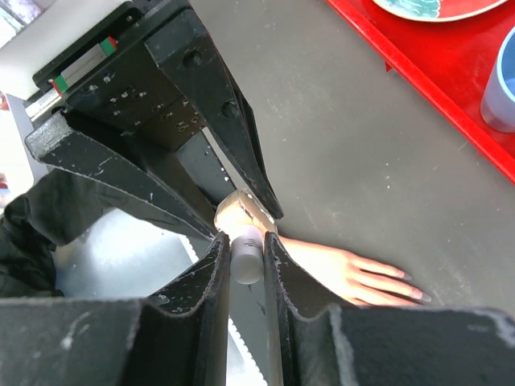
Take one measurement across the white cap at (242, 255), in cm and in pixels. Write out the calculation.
Real span ≈ 1.1 cm
Endpoints: (231, 255), (262, 255)
Span in the image = 262 - 231 = 31 px
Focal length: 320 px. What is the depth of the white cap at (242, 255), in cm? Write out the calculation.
Distance from the camera = focal length · real span / span in the image = 320 · 1.1 / 31 = 11.4 cm
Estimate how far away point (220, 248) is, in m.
0.12
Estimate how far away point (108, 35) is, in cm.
11.9
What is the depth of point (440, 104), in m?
0.30
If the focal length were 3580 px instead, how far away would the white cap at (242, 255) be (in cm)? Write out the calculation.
Distance from the camera = focal length · real span / span in the image = 3580 · 1.1 / 31 = 127.0 cm
